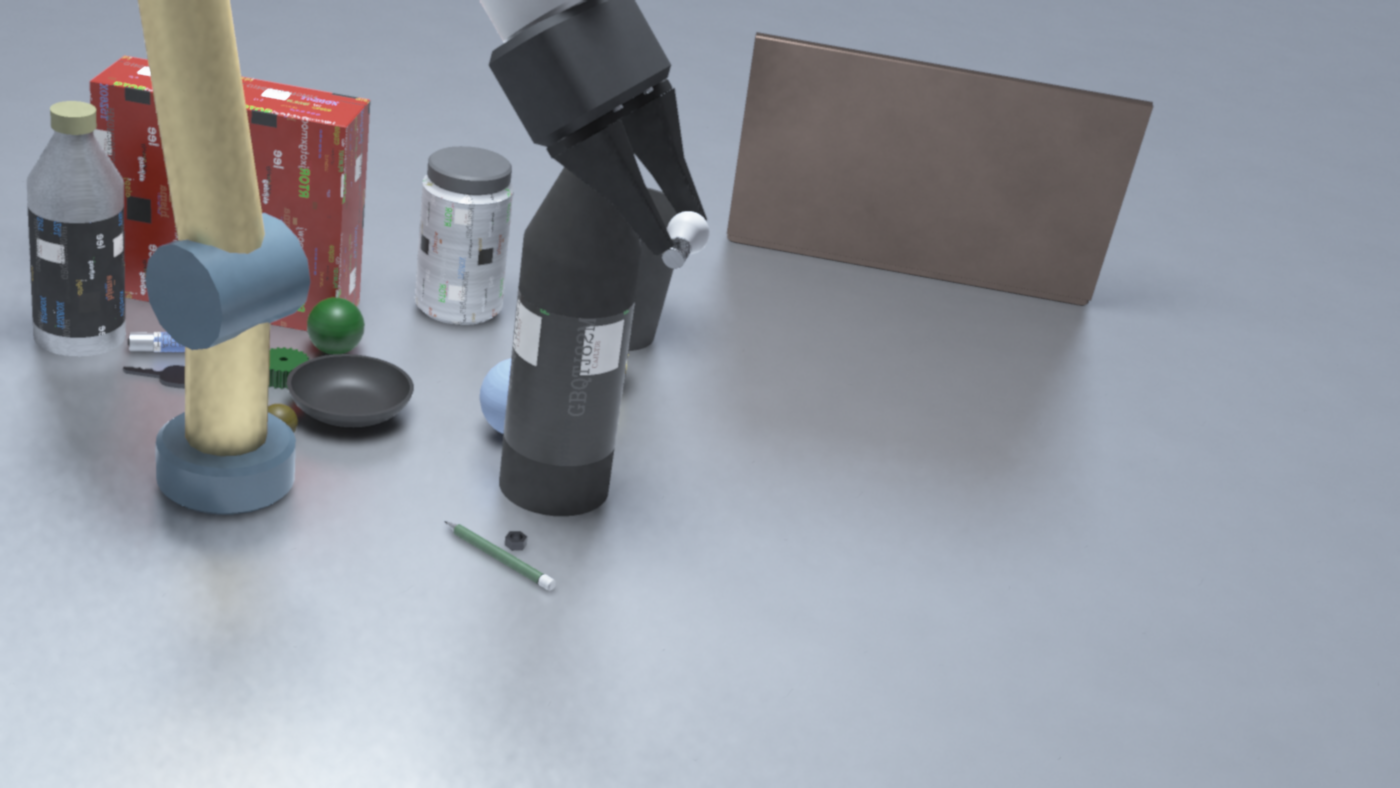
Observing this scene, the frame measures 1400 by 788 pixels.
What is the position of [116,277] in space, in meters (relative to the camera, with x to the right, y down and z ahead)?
(-0.420, -0.084, 1.297)

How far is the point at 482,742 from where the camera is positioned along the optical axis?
3.285 feet

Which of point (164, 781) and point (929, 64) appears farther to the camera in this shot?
point (929, 64)

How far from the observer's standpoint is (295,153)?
1.32m

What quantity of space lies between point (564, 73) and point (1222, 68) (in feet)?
5.57

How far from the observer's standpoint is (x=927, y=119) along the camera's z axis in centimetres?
152.7

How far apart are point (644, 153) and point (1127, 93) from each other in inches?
55.51

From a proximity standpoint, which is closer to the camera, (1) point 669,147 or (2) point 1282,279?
(1) point 669,147

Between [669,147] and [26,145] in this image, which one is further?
[26,145]

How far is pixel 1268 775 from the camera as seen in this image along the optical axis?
107.3cm

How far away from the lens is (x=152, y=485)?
3.855 ft

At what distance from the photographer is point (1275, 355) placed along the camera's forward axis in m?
1.59

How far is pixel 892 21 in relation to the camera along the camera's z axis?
2324 mm

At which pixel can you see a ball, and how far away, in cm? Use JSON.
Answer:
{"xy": [335, 326], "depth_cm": 133.3}

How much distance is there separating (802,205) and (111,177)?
60.7 cm

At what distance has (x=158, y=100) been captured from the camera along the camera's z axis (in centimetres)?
106.3

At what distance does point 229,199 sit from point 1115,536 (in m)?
0.65

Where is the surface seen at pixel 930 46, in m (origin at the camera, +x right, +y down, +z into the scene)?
(0.288, -0.434, 2.252)

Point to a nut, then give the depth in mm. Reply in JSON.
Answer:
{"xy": [516, 540], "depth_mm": 1166}
